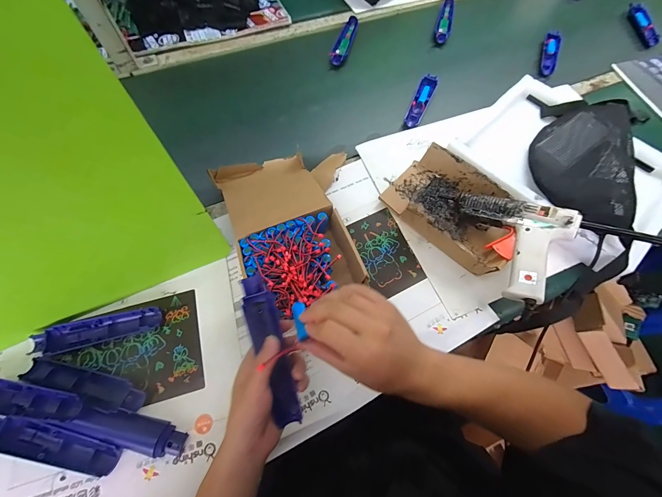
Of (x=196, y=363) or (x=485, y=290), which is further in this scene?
(x=485, y=290)

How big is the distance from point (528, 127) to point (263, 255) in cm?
57.8

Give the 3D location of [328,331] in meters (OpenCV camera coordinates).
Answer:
(-0.002, 0.072, 0.251)

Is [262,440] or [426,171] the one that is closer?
[262,440]

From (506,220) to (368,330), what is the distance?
1.108 feet

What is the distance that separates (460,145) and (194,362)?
571mm

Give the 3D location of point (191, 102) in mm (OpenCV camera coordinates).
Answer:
(-273, -286, 562)

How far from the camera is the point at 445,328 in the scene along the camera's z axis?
1.427ft

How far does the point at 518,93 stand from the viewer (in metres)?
0.59

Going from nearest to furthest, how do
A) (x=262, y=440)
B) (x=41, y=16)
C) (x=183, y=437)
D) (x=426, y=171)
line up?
(x=41, y=16)
(x=262, y=440)
(x=183, y=437)
(x=426, y=171)

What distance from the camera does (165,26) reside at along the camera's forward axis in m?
0.65

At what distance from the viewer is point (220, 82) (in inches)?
23.14

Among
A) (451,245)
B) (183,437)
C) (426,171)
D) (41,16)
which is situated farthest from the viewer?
(426,171)

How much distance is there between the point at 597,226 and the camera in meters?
0.46

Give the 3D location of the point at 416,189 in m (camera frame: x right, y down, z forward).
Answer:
(0.158, -0.109, 0.530)

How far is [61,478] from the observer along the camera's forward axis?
0.33 meters

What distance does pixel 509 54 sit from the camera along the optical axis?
711 millimetres

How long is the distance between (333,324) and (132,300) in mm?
346

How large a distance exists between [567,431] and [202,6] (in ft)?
3.18

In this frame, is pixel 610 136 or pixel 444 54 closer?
pixel 610 136

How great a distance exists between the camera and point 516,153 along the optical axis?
54.9 cm

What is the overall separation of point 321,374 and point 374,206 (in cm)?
29.4

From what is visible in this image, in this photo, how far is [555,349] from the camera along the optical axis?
0.73 metres
